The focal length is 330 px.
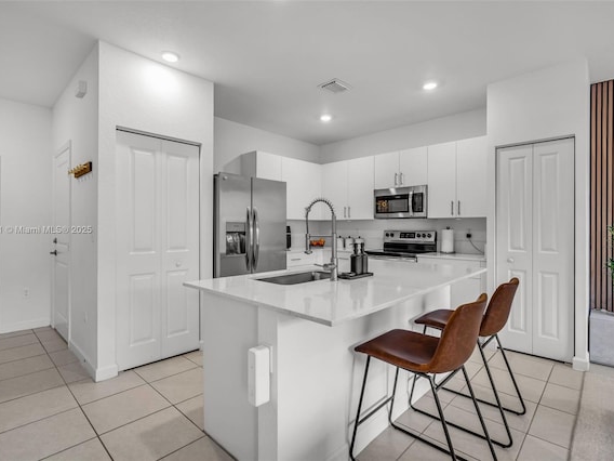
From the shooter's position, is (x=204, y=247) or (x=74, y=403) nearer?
(x=74, y=403)

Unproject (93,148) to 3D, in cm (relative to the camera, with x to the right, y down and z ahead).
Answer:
(-175, -67, 269)

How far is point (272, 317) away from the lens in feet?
4.79

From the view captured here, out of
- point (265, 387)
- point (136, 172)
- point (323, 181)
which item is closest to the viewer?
point (265, 387)

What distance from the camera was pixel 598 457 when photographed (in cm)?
182

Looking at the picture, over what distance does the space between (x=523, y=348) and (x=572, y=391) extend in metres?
0.74

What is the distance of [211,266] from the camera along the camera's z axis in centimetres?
336

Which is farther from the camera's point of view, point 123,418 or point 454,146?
point 454,146

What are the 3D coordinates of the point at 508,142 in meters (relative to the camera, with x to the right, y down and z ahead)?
(1.96, -0.86, 3.31)

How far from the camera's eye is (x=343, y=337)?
1.77 metres

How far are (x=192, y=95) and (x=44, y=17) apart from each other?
1.17m

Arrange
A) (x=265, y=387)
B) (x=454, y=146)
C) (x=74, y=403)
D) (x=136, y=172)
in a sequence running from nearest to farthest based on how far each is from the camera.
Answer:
(x=265, y=387)
(x=74, y=403)
(x=136, y=172)
(x=454, y=146)

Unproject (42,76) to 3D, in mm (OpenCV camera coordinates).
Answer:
(-2590, -1507, 3211)

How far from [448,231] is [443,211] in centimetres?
29

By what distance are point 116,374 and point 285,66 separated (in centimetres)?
303

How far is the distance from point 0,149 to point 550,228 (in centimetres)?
586

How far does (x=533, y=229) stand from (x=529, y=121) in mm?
1020

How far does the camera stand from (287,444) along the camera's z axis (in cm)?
148

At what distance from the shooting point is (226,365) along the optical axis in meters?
1.75

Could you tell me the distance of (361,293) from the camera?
166 centimetres

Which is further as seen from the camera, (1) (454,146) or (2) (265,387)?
(1) (454,146)

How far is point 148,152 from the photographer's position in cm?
293

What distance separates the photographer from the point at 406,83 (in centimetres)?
347
